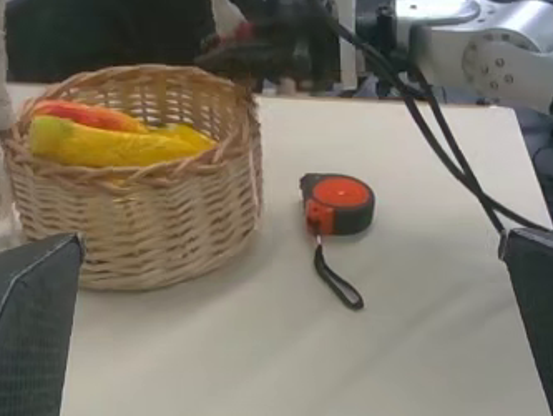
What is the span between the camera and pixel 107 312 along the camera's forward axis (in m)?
0.449

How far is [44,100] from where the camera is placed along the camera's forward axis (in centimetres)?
50.0

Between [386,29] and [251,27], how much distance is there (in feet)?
0.308

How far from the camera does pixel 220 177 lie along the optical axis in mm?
450

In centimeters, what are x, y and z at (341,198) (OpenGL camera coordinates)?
(5.1, 0.7, -53.5)

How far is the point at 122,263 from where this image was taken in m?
0.455

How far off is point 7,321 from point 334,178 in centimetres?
50.5

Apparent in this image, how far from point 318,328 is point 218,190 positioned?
11.5 centimetres

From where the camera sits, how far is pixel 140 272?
1.515 ft

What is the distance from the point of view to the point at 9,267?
7.9cm

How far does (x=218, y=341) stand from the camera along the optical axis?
43.1cm

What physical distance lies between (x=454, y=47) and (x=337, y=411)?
0.802 ft

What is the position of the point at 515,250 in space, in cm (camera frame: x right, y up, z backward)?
(3.5, -0.6, -10.1)

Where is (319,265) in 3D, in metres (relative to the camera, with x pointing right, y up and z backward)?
(0.031, -0.043, -0.495)

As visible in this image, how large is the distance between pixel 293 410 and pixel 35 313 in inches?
12.96

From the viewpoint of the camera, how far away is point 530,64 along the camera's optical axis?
1.375 ft

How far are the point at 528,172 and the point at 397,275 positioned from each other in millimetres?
201

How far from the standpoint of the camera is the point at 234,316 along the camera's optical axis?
17.74 inches
